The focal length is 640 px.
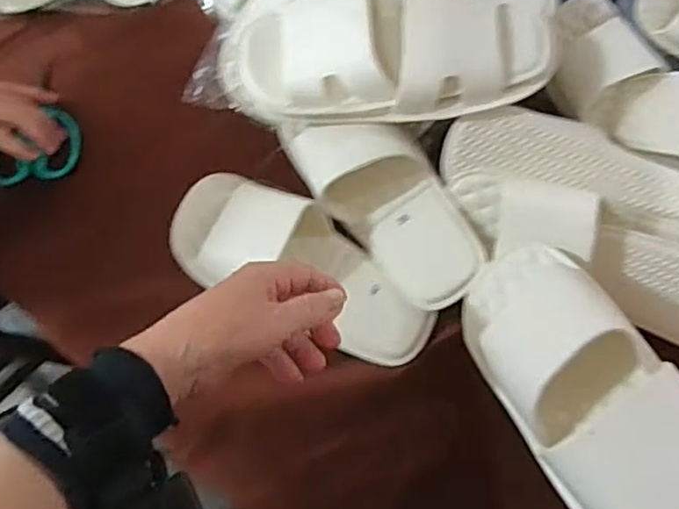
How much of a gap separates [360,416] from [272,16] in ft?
1.188

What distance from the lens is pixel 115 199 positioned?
28.37 inches

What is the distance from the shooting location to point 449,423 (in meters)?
0.542

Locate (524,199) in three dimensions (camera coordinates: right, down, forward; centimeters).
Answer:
(15.6, -4.8, 52.4)

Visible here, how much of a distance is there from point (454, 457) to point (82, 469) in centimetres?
30.2

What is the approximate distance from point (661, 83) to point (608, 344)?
0.299m

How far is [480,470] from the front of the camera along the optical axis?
53.2cm

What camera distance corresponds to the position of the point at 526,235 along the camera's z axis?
528 millimetres

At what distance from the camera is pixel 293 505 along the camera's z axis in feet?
1.763

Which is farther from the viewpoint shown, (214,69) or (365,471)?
(214,69)

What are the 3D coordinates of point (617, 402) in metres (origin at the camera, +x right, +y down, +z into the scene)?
(0.185, 0.095, 0.422)

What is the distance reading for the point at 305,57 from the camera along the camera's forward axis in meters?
0.542

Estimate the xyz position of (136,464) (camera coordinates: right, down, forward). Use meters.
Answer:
(-0.105, 0.108, 0.359)

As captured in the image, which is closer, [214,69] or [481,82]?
[481,82]

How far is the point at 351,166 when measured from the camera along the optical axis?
0.562 meters

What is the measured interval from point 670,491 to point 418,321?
0.229 metres

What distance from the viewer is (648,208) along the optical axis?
0.550m

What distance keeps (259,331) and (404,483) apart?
9.03 inches

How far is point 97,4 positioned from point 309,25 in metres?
0.276

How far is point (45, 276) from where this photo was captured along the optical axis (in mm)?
691
